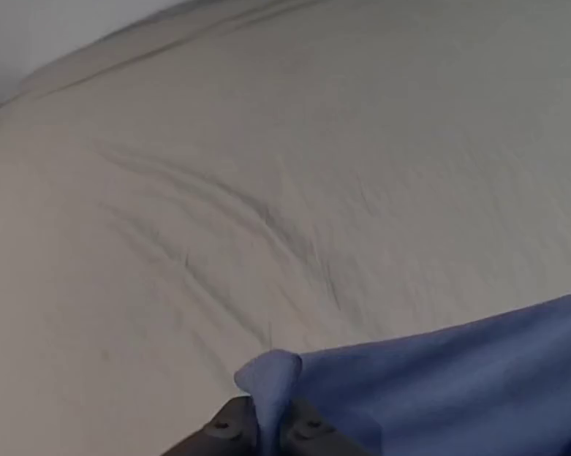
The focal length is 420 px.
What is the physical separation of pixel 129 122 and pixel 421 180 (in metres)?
0.481

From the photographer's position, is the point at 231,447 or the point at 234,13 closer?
the point at 231,447

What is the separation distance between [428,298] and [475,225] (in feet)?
0.292

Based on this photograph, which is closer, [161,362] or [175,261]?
[161,362]

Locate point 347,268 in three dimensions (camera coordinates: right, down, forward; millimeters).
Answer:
(52, 34, 347)

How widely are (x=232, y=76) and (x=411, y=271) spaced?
486mm

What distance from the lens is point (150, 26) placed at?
104.2cm

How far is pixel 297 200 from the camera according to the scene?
419 millimetres

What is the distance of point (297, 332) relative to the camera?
0.315 metres

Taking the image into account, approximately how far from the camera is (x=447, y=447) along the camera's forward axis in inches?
6.45

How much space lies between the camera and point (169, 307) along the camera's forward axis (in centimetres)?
35.7

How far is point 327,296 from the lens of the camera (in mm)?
332

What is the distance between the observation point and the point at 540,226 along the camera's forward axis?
1.069 ft

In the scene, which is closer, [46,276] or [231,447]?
[231,447]

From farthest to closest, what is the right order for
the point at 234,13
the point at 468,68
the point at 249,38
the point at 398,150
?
1. the point at 234,13
2. the point at 249,38
3. the point at 468,68
4. the point at 398,150

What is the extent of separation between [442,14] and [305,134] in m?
0.441

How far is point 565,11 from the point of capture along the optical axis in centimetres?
62.1

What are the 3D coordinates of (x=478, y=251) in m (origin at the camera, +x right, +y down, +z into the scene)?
(0.163, 0.020, 0.326)

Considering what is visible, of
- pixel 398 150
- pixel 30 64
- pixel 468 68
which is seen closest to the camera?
pixel 398 150

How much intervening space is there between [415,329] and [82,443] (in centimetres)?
27.6

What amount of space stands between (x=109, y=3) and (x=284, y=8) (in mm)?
585

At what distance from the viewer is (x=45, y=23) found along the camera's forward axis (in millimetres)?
1048

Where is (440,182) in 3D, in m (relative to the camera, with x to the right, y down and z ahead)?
(0.153, -0.045, 0.391)
